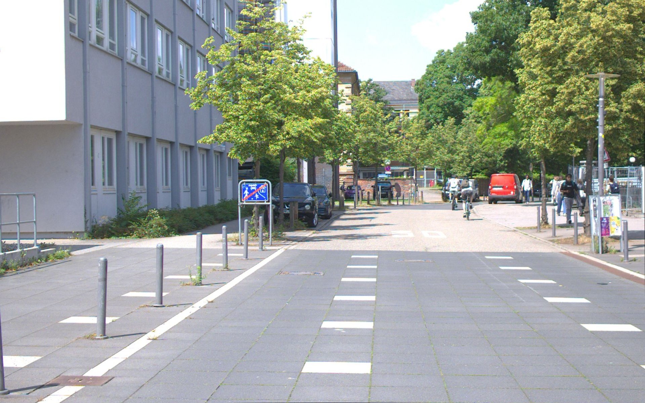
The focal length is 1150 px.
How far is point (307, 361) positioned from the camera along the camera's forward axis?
10.2 m

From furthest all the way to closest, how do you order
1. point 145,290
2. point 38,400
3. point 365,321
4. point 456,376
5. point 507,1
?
point 507,1, point 145,290, point 365,321, point 456,376, point 38,400

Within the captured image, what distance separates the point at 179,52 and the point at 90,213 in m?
15.0

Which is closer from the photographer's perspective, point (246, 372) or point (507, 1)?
point (246, 372)

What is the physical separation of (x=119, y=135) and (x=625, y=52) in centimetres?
1526

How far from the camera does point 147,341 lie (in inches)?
440

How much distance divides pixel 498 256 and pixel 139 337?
14.7 metres

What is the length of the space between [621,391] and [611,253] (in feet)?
54.7

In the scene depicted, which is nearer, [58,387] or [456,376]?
[58,387]

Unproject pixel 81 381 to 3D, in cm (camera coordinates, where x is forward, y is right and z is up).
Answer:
(903, -187, -143)

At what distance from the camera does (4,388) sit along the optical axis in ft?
27.5

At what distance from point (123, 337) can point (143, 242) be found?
58.7ft

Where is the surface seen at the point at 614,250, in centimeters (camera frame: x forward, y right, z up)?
(2489, 636, -113)

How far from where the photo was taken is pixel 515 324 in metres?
12.8

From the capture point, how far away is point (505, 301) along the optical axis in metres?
15.5

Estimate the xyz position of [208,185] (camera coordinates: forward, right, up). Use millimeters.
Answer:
(49982, -4841, 524)

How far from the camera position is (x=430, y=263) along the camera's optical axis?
2287cm

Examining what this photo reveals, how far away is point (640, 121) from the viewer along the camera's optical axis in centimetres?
2872

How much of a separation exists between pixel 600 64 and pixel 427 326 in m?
17.4

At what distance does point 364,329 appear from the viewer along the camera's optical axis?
1236 centimetres

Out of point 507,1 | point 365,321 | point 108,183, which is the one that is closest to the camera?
point 365,321

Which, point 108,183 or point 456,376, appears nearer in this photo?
point 456,376

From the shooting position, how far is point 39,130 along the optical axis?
103 feet
